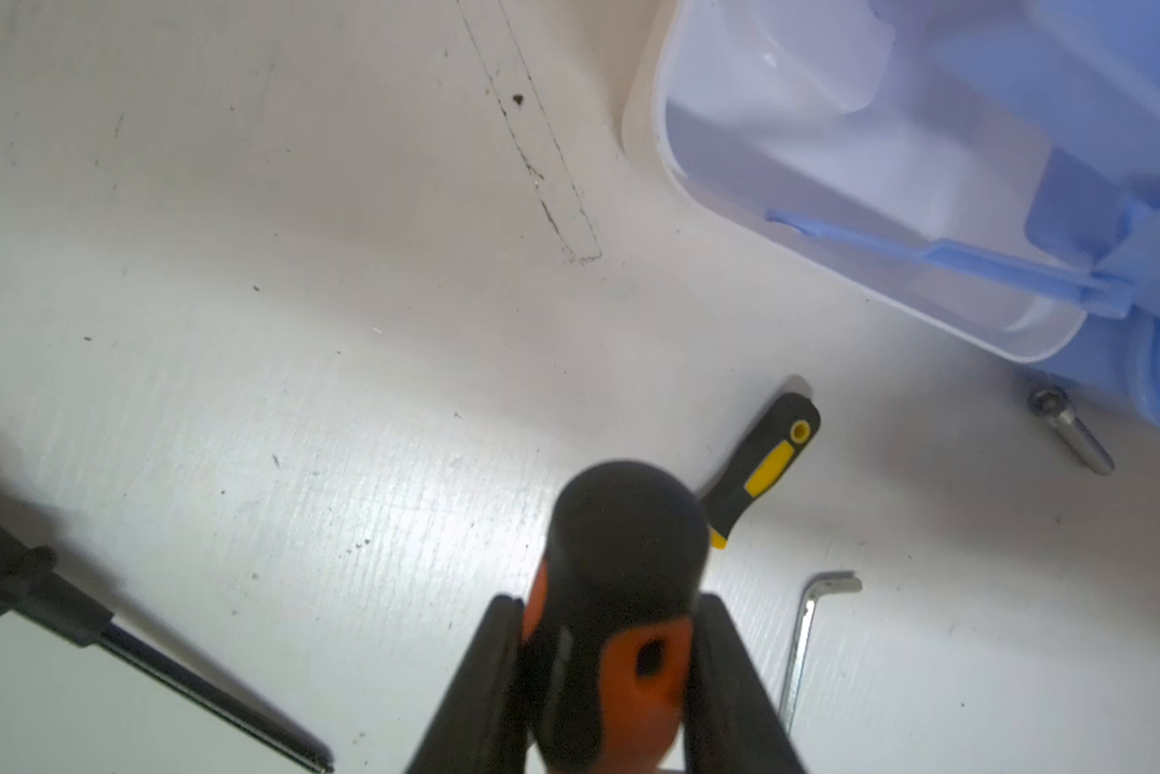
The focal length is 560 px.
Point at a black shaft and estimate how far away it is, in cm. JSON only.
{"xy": [121, 643], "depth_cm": 15.5}
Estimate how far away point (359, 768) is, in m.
0.19
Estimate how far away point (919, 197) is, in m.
0.22
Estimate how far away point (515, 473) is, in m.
0.19
